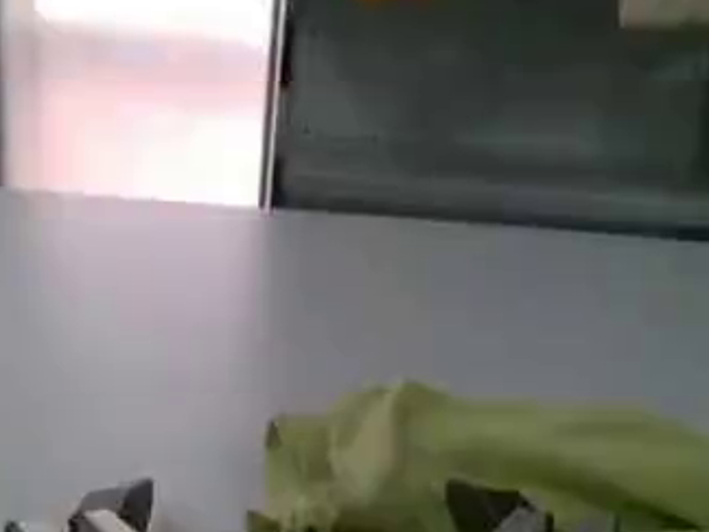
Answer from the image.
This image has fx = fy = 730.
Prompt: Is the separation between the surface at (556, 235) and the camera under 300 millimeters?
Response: No

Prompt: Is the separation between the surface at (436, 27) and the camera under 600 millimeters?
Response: No

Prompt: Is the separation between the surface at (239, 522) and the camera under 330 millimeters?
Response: Yes

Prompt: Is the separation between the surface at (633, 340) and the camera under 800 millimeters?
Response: Yes

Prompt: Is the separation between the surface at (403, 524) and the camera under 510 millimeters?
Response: Yes

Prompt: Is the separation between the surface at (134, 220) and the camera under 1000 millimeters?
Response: Yes

